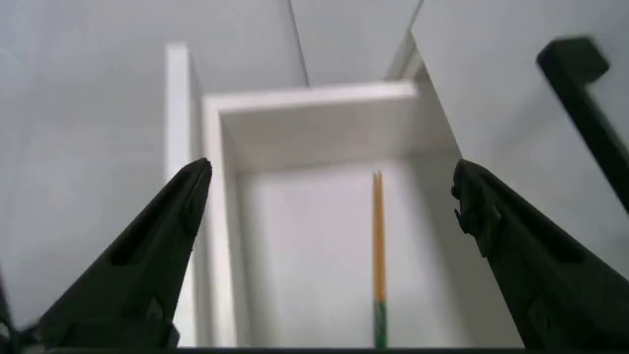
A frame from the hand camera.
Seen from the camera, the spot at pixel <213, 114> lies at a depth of 11.4 inches.
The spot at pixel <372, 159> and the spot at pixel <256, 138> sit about 6.7 inches from each other.
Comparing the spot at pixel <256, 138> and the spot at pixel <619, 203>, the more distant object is the spot at pixel <256, 138>.
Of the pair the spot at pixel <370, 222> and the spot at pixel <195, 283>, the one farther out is the spot at pixel <370, 222>.
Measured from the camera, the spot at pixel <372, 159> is 17.1 inches away.
